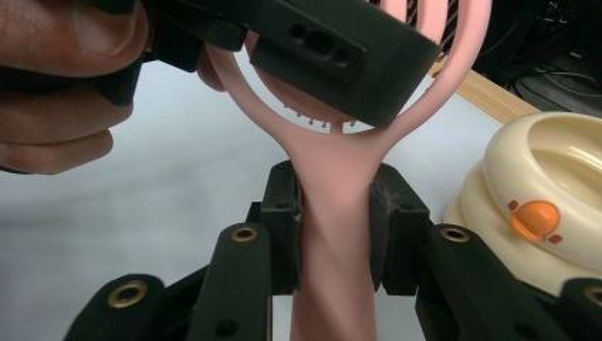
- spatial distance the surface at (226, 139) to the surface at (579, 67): 204.7 cm
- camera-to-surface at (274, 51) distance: 7.0 cm
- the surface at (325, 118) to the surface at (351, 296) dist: 5.1 cm
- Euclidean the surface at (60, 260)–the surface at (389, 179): 24.2 cm
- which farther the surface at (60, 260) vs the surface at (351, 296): the surface at (60, 260)
